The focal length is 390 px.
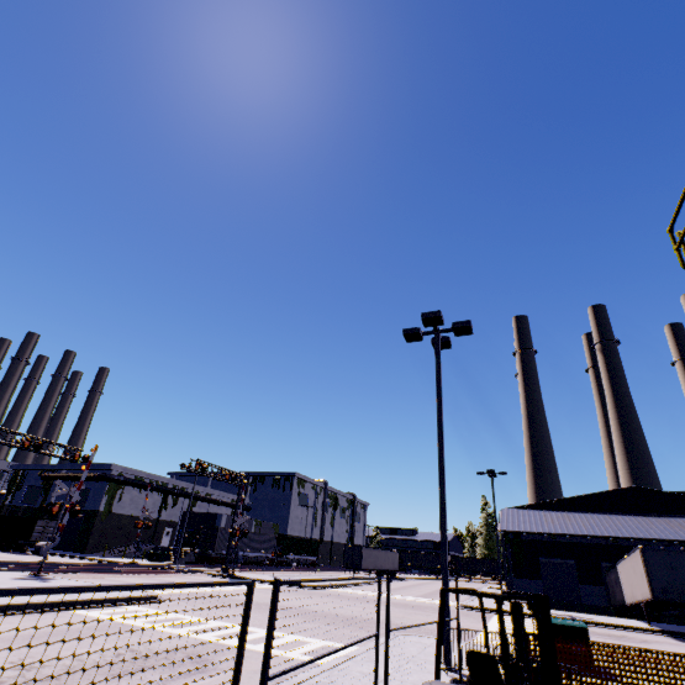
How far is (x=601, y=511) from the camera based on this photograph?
3698cm

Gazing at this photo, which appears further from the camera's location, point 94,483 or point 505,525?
point 94,483

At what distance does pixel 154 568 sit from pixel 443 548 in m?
35.3

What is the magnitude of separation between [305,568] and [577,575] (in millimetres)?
38512

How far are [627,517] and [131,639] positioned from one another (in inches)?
1593

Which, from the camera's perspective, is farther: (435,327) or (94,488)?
(94,488)

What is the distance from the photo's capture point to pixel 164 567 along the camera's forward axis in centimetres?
3644

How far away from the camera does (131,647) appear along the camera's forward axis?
33.3 ft

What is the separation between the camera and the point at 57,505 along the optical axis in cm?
2258

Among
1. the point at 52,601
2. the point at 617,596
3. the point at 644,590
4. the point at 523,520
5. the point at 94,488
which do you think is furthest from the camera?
the point at 94,488

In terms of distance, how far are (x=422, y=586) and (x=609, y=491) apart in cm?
2387

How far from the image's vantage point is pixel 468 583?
224 feet

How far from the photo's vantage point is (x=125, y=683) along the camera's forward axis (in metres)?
7.62

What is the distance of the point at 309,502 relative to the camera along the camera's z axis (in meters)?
78.3

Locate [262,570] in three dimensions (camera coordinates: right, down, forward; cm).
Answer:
(-890, 2550, 4276)

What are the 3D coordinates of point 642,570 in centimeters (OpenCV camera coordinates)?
(1771, 1359, 2283)

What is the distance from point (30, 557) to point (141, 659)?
40.8 meters

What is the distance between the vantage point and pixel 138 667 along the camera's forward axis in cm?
864

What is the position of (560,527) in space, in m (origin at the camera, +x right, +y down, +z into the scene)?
(18.99, 16.25, 33.75)

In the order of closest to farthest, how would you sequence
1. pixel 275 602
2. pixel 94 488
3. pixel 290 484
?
pixel 275 602
pixel 94 488
pixel 290 484

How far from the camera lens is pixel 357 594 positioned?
98.9ft

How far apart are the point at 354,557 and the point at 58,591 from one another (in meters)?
55.2

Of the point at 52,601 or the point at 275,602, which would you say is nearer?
the point at 275,602
